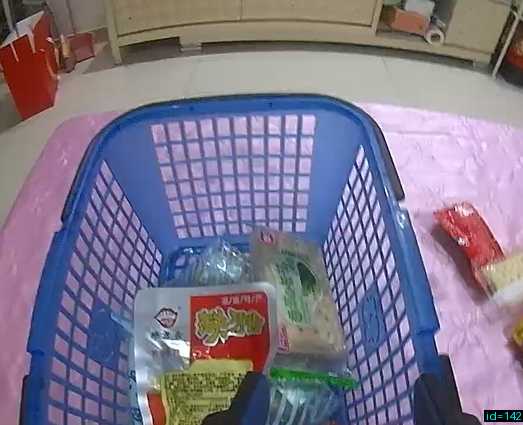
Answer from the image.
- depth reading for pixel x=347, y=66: 1378mm
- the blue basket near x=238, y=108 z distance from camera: 234mm
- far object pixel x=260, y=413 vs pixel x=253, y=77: pixel x=253, y=77
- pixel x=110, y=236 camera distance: 223mm
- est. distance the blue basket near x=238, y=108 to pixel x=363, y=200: 100mm
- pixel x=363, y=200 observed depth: 209mm
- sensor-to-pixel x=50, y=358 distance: 138mm
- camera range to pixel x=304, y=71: 1351mm
